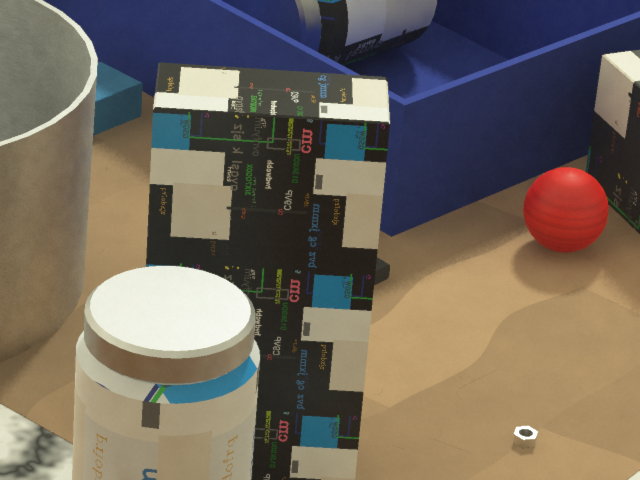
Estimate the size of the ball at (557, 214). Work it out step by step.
Physical size ≈ 4.2 cm
Endpoints: (530, 233), (600, 186)
Size in the image = sqrt((600 - 530)^2 + (233 - 186)^2) = 84 px
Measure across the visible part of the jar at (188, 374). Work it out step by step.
Physical size ≈ 6.8 cm
Endpoints: (75, 371), (258, 377)
Size in the image = sqrt((258 - 75)^2 + (377 - 371)^2) = 183 px
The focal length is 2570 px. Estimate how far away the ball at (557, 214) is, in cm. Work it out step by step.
Depth = focal length * physical size / size in the image = 2570 * 4.2 / 84 = 128.5 cm
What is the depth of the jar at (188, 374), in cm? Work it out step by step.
Depth = focal length * physical size / size in the image = 2570 * 6.8 / 183 = 95.5 cm
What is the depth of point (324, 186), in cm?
103.1
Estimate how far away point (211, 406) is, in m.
0.948
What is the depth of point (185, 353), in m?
0.937
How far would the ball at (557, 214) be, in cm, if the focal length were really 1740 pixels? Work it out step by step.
Depth = focal length * physical size / size in the image = 1740 * 4.2 / 84 = 87.0 cm
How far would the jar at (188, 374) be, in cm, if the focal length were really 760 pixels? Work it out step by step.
Depth = focal length * physical size / size in the image = 760 * 6.8 / 183 = 28.2 cm
